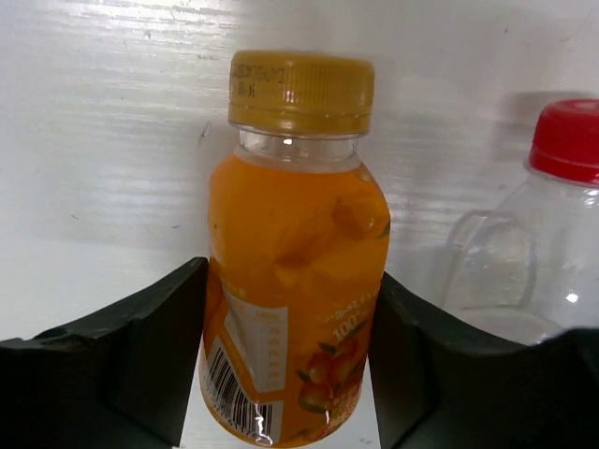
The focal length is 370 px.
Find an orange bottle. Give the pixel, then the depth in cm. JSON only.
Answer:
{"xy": [295, 224], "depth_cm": 9.2}

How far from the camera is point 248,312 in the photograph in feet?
0.322

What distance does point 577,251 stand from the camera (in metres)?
0.165

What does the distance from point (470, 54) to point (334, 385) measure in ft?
0.381

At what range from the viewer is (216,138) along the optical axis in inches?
5.22

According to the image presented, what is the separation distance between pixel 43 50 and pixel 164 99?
39 millimetres

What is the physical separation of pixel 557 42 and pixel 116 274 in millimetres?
190

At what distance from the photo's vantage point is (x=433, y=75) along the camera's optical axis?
0.125m

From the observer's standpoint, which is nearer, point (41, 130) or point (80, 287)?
point (41, 130)

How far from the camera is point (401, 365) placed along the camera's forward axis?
89 mm

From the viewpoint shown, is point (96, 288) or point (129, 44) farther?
point (96, 288)

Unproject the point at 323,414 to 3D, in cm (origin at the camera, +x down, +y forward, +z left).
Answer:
(5.7, 11.1, -0.7)

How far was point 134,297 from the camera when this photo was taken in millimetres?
98

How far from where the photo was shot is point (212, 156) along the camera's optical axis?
0.136 meters

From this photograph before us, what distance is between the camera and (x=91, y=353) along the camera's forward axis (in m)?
0.062

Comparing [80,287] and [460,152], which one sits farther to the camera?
[80,287]

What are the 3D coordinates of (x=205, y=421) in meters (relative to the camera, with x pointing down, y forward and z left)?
(0.113, 0.214, 0.055)

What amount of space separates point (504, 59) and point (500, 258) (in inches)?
3.34
